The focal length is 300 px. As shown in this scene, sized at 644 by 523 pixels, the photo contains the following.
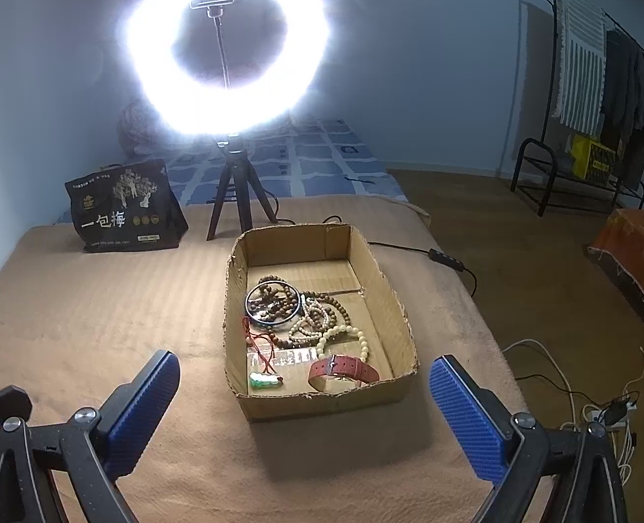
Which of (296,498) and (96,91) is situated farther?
(96,91)

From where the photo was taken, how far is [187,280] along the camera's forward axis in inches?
16.96

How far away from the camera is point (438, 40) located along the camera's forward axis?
130.3 cm

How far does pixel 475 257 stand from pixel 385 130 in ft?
3.215

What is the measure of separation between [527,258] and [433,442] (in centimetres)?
114.3

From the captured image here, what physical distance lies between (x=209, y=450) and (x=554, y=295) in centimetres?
117.7

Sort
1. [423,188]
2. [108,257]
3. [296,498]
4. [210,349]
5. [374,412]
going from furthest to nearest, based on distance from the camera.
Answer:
[423,188], [108,257], [210,349], [374,412], [296,498]

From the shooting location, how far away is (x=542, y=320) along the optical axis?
791 mm

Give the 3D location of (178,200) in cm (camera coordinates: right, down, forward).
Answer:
(-35.4, -15.4, 68.2)

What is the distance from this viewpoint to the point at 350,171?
2.766ft

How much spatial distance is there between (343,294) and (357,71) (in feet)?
4.978

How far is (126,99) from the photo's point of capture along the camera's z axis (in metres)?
0.988

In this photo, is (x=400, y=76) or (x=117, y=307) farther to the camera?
(x=400, y=76)

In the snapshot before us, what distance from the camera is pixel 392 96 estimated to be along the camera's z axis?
1529mm

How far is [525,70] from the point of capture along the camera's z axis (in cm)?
135.6

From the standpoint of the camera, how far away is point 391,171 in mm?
1774

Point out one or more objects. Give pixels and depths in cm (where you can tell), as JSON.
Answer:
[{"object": "red strap", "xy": [341, 368], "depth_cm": 24.7}, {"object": "green pendant", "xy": [265, 382], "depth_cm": 28.8}, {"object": "dark bangle", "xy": [273, 305]}, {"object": "cardboard box", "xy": [398, 312], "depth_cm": 31.2}, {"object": "cream bracelet", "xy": [349, 336]}]

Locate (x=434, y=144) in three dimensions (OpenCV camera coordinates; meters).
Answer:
(0.716, -0.733, 1.717)
